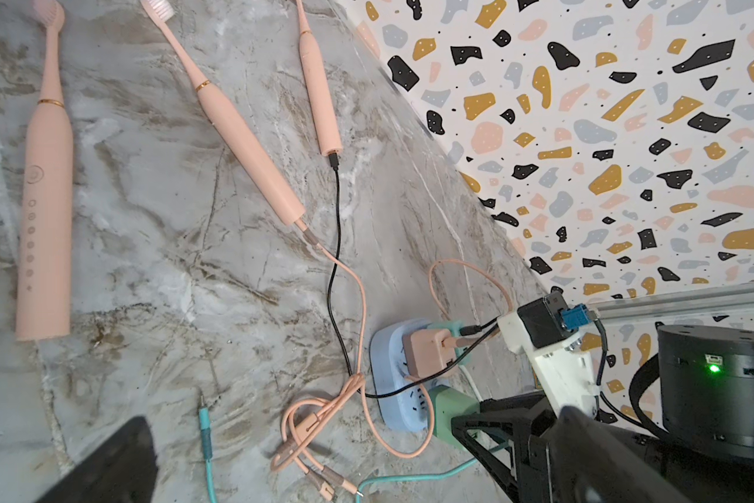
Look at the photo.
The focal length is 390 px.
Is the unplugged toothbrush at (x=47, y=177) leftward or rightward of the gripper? left
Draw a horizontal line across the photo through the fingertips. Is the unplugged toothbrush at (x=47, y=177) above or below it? Above
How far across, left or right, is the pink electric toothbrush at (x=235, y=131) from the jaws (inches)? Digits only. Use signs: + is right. -3.9
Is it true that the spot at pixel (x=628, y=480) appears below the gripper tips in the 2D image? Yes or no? Yes
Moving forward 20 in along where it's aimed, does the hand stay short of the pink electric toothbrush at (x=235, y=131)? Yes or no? No
